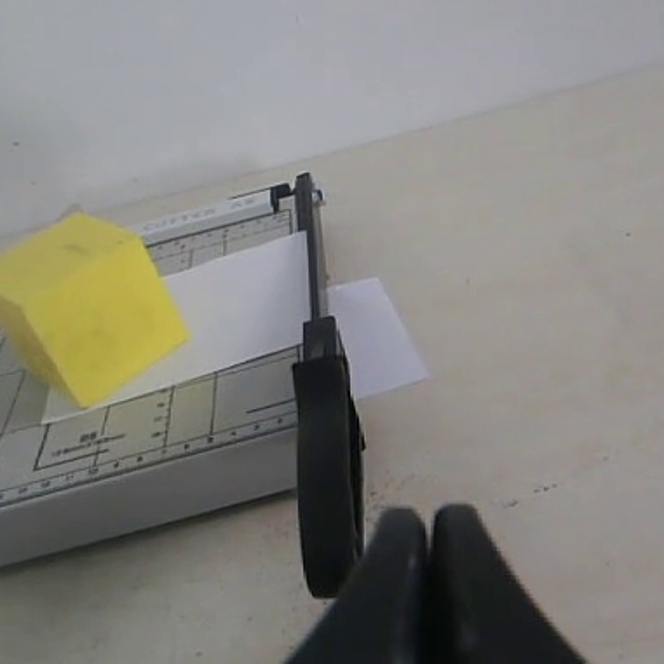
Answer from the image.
- For the paper near [244, 305] and the yellow cube, whose distance to the camera is larger?
= paper
- the yellow cube broader than 1 in
= yep
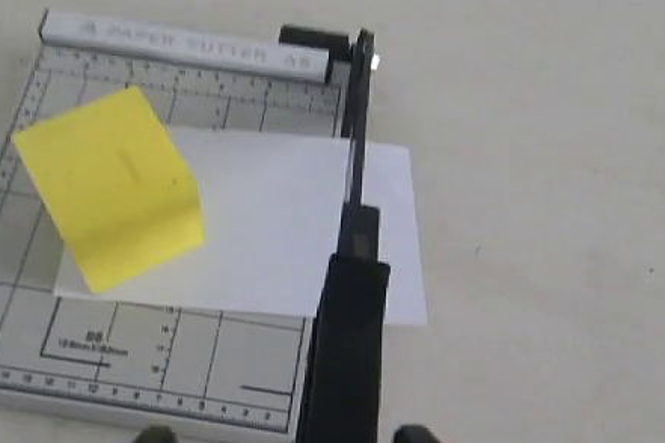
- the paper near [113, 180] broader than 4 in
= nope
